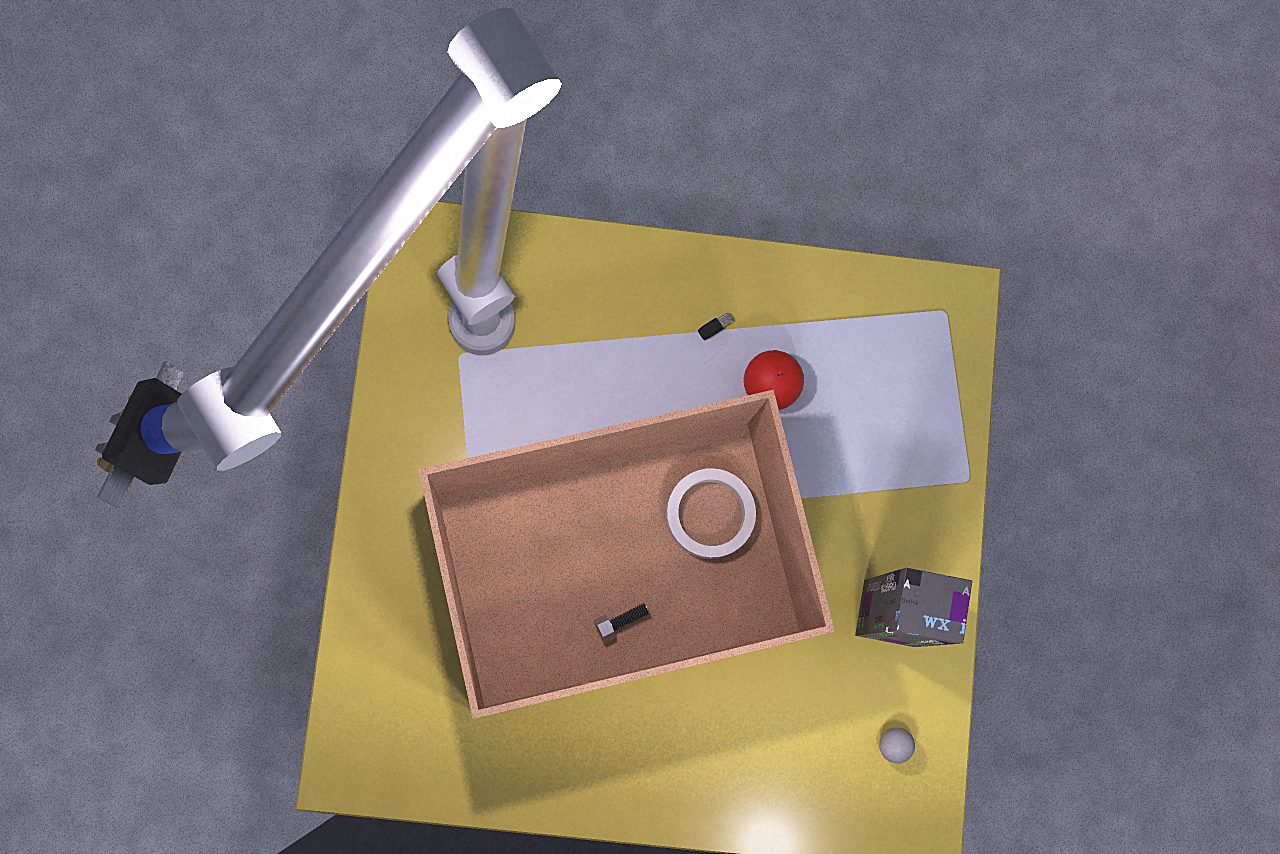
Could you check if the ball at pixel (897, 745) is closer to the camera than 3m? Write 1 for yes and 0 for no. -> 1
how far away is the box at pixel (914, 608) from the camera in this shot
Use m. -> 1.54
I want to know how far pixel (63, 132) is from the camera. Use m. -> 2.72
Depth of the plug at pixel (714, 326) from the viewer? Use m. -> 1.77
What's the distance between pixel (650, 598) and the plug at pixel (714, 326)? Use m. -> 0.32
